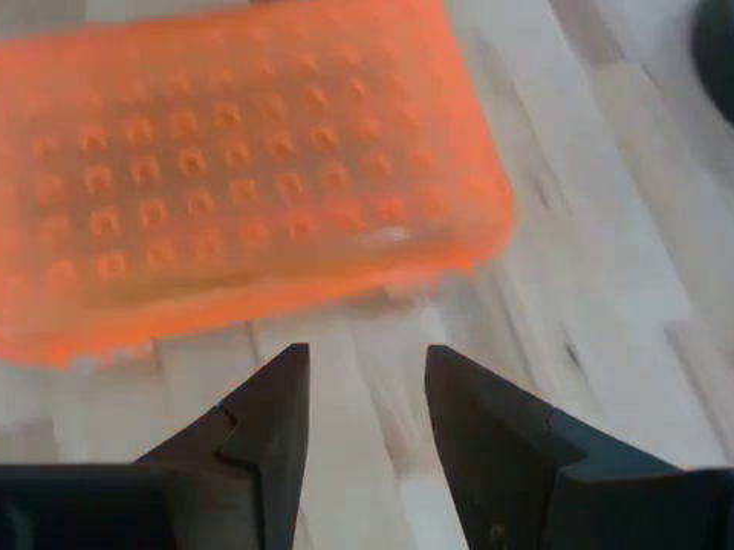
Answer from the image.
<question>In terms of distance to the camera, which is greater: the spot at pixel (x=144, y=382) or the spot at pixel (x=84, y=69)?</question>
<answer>I'd go with the spot at pixel (x=144, y=382).</answer>
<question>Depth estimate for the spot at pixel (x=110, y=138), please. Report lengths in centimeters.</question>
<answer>I'd estimate 17.8 cm.</answer>
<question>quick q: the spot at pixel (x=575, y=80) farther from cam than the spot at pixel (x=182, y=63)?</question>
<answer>yes</answer>
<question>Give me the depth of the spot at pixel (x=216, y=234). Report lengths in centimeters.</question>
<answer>Depth: 17.7 cm.</answer>
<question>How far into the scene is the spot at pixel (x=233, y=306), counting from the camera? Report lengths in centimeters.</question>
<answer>18.0 cm, roughly.</answer>
